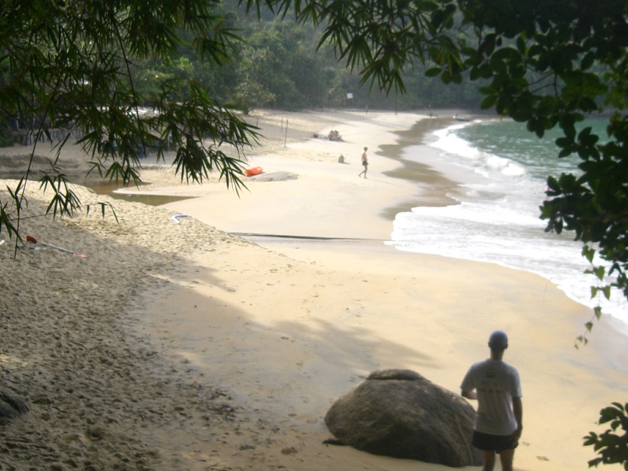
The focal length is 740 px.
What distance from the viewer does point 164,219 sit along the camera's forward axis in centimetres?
1425

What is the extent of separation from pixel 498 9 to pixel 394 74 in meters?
1.16

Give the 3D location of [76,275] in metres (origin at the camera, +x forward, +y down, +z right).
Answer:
(9.52, 0.50, -3.04)

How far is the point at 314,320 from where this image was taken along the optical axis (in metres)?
8.82

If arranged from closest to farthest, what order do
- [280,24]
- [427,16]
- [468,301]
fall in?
[427,16] < [468,301] < [280,24]

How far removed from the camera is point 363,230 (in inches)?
631

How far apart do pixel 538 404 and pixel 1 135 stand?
24.3 m

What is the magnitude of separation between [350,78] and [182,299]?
2603 inches

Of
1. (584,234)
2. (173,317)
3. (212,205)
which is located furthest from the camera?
(212,205)

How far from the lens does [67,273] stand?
31.2ft

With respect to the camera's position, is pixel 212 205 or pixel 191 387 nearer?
pixel 191 387

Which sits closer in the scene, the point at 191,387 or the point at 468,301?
the point at 191,387

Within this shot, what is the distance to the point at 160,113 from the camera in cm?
409

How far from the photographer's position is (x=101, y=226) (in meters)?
12.6

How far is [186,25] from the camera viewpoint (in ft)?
13.2

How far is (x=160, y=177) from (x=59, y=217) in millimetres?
10653

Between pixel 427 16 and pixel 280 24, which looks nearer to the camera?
pixel 427 16

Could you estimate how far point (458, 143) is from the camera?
45.1 m

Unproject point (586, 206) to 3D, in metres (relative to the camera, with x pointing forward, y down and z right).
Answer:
(2.26, -0.09, 0.85)

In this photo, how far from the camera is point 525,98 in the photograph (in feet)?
7.47

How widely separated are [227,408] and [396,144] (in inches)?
1459

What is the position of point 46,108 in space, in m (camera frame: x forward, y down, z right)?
(3.68, -0.64, -1.34)

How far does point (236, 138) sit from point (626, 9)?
231 centimetres
